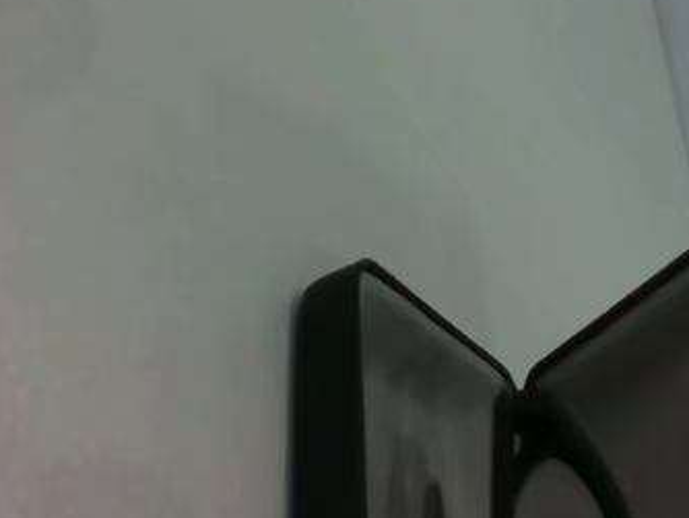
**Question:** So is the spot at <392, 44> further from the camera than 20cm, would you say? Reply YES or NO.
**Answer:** YES

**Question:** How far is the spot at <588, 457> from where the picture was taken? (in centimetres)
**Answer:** It's about 25.4cm away.

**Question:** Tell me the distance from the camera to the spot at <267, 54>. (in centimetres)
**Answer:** The spot at <267, 54> sits about 25.8cm away.

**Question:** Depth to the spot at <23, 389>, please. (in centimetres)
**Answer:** 17.6cm.

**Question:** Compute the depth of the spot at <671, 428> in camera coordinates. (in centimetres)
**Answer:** About 23.4cm.

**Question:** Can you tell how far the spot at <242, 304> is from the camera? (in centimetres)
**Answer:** Depth: 22.4cm.

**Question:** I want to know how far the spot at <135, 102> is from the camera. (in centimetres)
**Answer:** Roughly 21.5cm.

